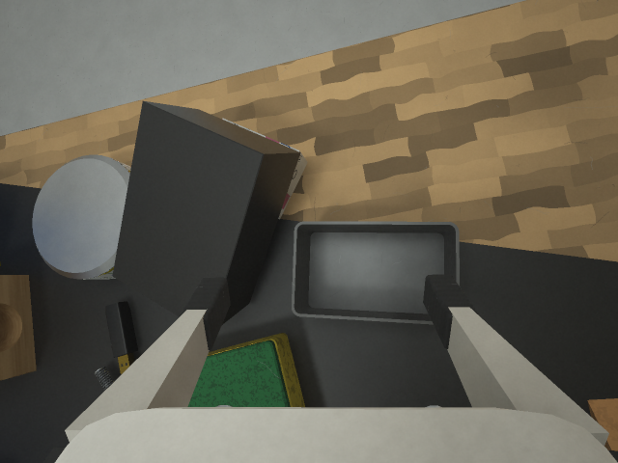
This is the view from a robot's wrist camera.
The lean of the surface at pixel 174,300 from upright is 68 deg.
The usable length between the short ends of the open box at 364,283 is 0.08 m.
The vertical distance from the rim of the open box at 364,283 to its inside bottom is 0.04 m.
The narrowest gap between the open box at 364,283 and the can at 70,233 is 0.11 m.
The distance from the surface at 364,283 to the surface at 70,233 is 0.20 m.
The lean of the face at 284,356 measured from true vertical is 1 deg.
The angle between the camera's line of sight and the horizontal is 76 deg.
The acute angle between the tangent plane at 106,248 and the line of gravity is 90 deg.
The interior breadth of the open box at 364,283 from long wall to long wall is 0.05 m.
